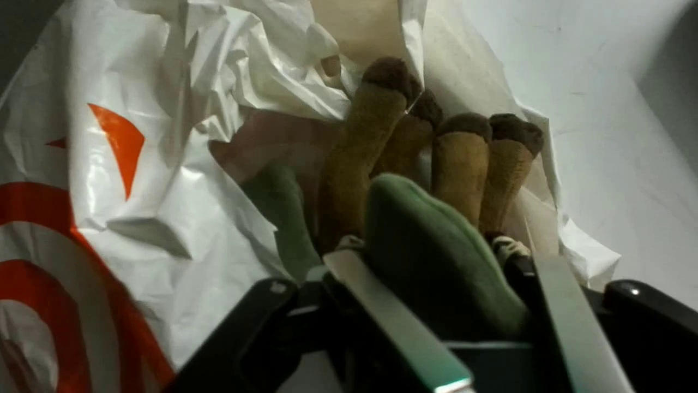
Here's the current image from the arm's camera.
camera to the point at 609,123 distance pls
23.9 centimetres

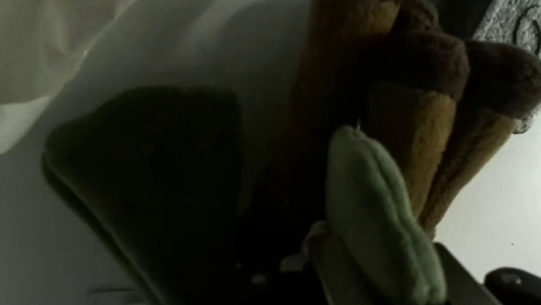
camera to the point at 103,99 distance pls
17.7 centimetres

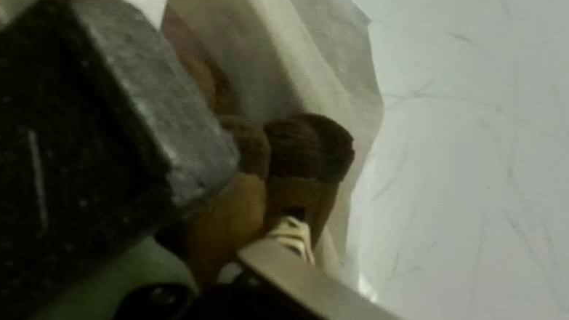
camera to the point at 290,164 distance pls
15.2 centimetres

